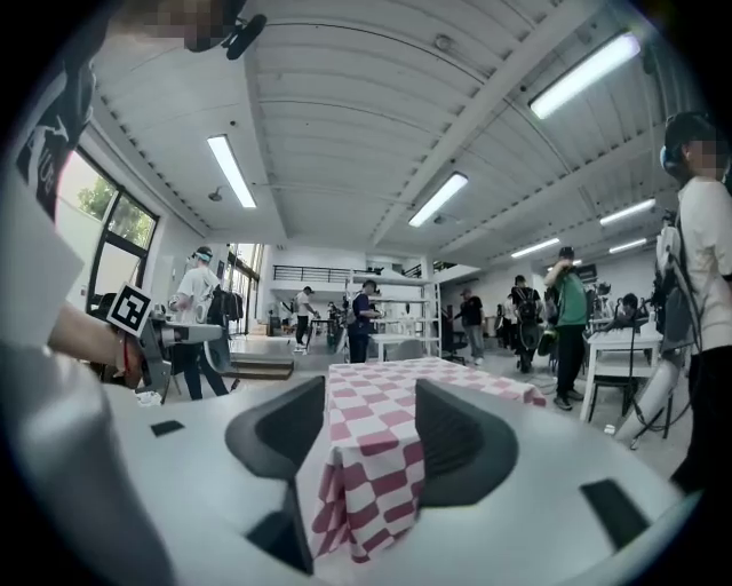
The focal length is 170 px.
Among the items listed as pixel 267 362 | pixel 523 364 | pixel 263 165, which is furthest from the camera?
pixel 267 362

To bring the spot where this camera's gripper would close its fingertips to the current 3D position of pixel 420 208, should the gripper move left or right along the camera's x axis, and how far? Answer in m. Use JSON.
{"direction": "right", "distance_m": 0.736}

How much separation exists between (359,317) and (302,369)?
189.3 cm

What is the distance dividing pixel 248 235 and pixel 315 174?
2.265 metres

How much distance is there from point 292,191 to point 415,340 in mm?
2779

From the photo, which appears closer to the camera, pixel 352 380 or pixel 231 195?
pixel 352 380

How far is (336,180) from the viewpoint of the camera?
2.145 m

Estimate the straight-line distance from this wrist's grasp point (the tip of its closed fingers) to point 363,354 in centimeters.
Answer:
248.2

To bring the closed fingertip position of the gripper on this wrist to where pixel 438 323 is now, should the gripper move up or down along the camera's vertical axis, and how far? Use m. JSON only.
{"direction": "down", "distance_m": 0.543}

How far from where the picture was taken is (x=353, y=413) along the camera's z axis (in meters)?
0.424

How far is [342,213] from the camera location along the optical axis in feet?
9.728

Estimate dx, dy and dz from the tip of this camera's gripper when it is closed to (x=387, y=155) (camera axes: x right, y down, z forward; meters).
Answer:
(0.218, -1.754, 1.626)

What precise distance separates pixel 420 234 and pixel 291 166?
9.538 ft

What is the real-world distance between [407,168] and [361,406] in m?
2.547

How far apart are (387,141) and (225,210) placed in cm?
300.6

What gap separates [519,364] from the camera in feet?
8.190

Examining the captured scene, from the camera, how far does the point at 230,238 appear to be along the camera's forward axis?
3120 millimetres

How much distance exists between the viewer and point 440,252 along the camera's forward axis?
4.345 meters

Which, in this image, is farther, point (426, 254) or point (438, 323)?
point (426, 254)

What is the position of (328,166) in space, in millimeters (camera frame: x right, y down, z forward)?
(-527, -1673, 1887)

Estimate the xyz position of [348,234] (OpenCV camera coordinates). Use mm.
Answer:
(-486, -1410, 3771)

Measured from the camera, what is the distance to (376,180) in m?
2.169

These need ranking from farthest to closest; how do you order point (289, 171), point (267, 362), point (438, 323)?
point (438, 323), point (267, 362), point (289, 171)

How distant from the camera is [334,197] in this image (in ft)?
8.272

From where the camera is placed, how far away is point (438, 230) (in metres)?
3.532

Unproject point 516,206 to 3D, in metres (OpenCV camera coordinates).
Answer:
(2.612, -1.593, 2.307)

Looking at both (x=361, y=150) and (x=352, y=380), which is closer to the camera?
(x=352, y=380)
